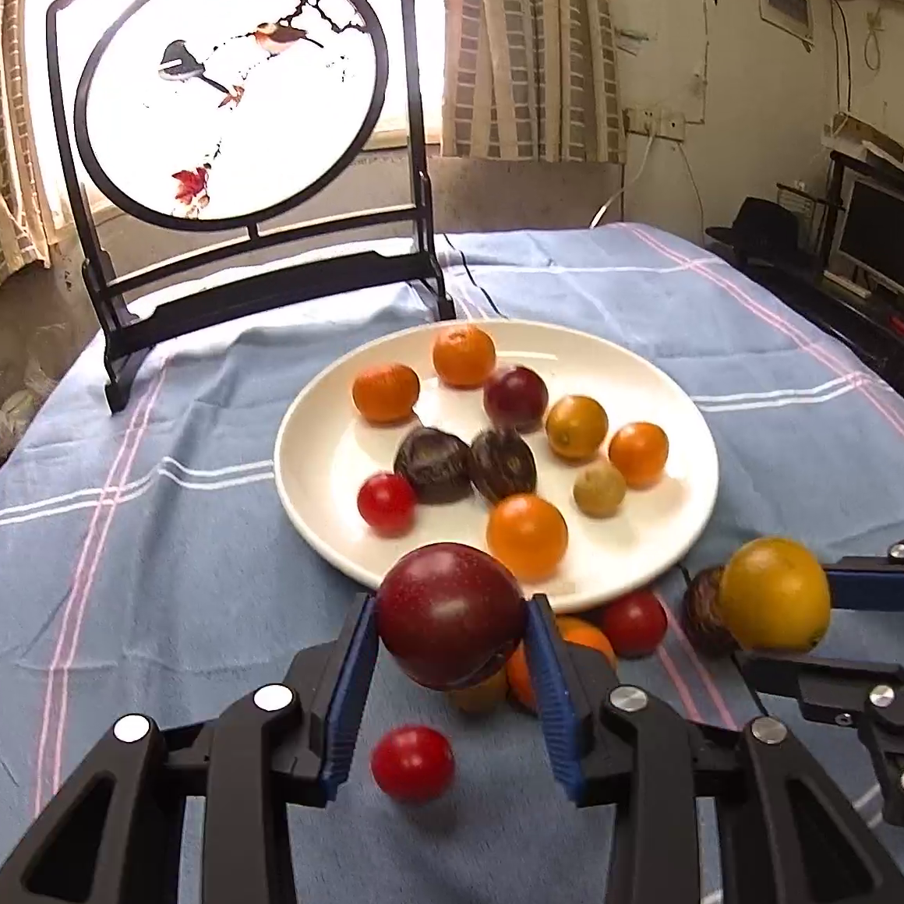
1. If an object sitting exactly at the photo's centre swapped places with the white plate at (651, 391), which way would the white plate at (651, 391) move, right or left?
left
2. Suppose the image is mirrored so that its left and right trade places. Is the white plate at (651, 391) then on the left or right side?
left
